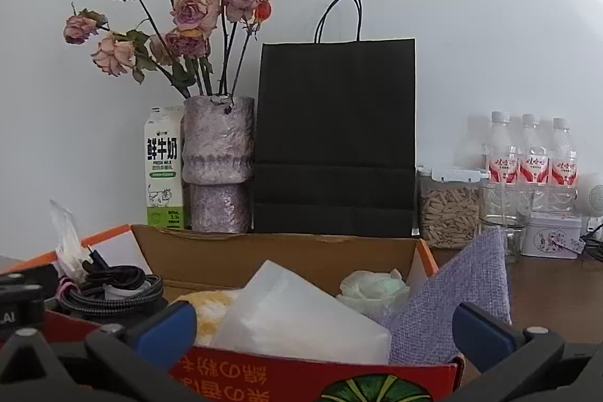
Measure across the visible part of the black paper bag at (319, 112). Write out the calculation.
Real size ≈ 24.7 cm
Edge pixels: (257, 110), (414, 116)
Size in the image = √((414 - 257)² + (116 - 110)²) = 157 px
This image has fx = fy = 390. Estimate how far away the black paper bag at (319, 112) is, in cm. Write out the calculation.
Depth = focal length × real size / size in the image = 390 × 24.7 / 157 = 61.4 cm
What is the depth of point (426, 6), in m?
0.639
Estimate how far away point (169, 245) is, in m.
0.418
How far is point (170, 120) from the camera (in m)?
0.660
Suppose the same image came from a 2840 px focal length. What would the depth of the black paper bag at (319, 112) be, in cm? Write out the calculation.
Depth = focal length × real size / size in the image = 2840 × 24.7 / 157 = 446.8 cm
